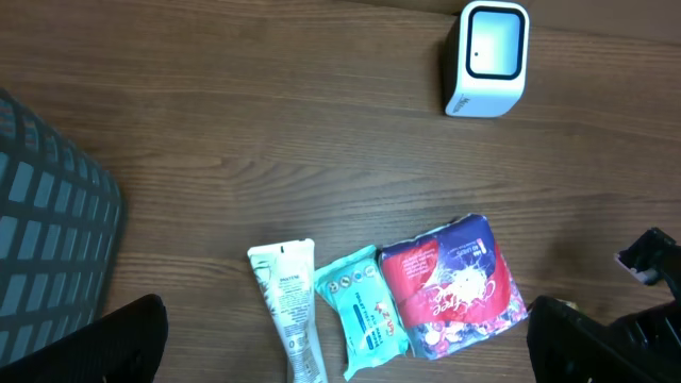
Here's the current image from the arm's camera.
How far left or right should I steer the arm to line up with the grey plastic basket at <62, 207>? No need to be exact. Should be 9 inches left.
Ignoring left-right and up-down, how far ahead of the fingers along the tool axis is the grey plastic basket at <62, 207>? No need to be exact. Approx. 7 inches.
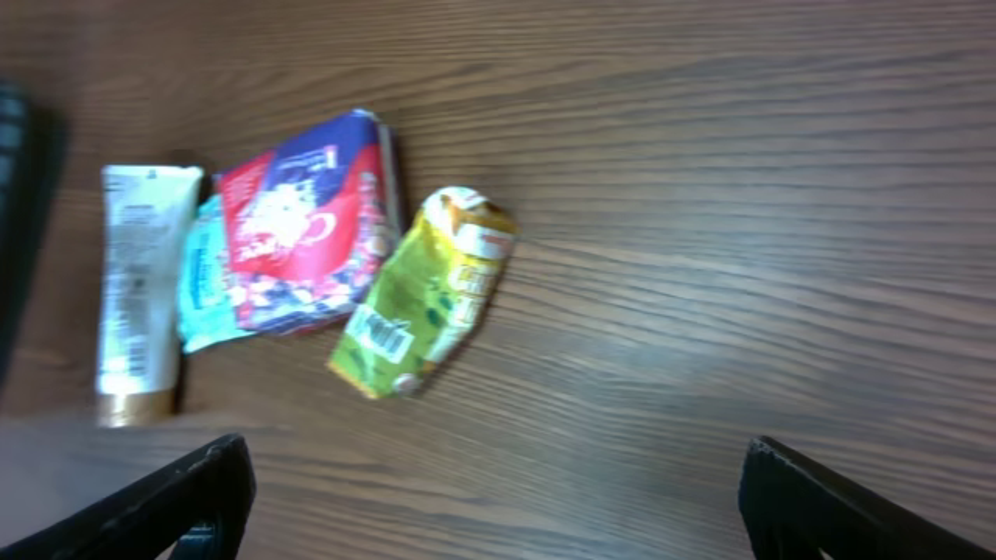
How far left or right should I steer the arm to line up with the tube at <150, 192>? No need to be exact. Should be 11 inches left.
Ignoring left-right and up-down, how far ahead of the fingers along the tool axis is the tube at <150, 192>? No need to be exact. Approx. 13 inches.
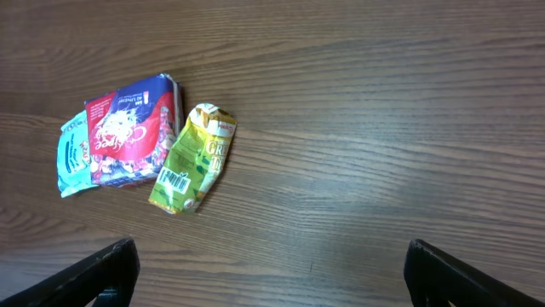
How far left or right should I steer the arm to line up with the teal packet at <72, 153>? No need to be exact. Should be 11 inches left.
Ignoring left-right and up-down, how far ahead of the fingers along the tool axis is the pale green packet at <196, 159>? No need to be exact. Approx. 9 inches.
